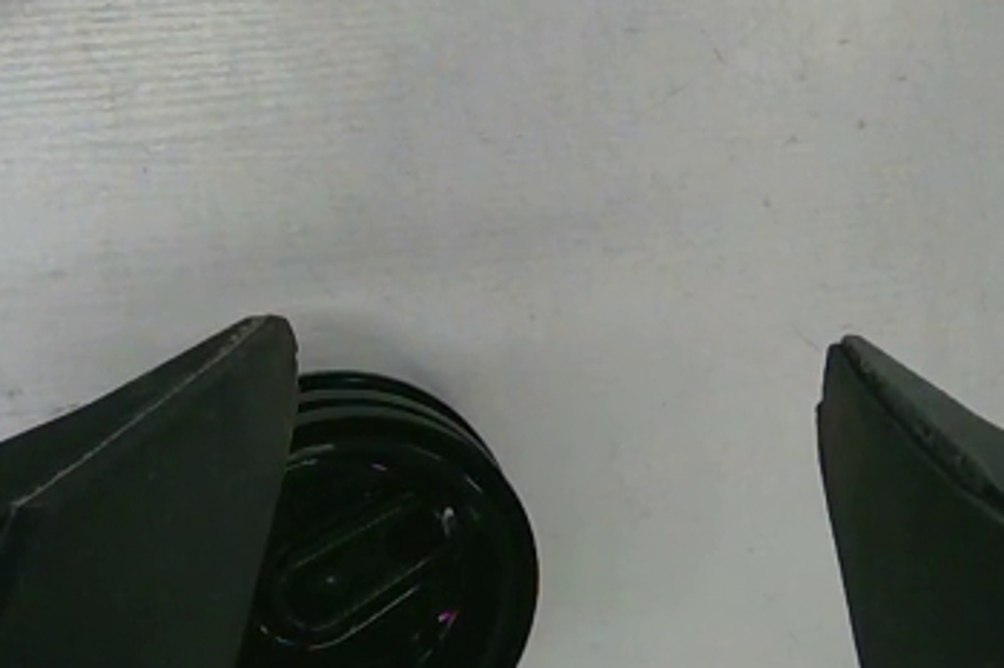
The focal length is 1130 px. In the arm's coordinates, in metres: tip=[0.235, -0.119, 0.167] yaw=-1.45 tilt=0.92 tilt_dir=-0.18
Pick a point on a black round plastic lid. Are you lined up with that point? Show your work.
Black round plastic lid: at (397, 597)
Where the gripper would land if lowered vertically: (366, 276)
Gap right in the picture ≈ 0.002 m
Gap up in the picture ≈ -0.074 m
Picture right, in the arm's axes = (cos(yaw), sin(yaw)) = (cos(-1.45), sin(-1.45)) = (0.121, -0.993)
Picture up, in the arm's axes = (-sin(yaw), cos(yaw)) = (0.993, 0.121)
Move = gap right * picture right + gap up * picture up = 0.002 * (0.121, -0.993) + (-0.074) * (0.993, 0.121) = (-0.073, -0.011) m
New position = tip + move = (0.235, -0.119) + (-0.073, -0.011) = (0.162, -0.130) m
Distance to move = sqrt((-0.073)^2 + (-0.011)^2) = 0.074 m
Lined up (within 0.02 m)? 0.074 >= 0.02, so no
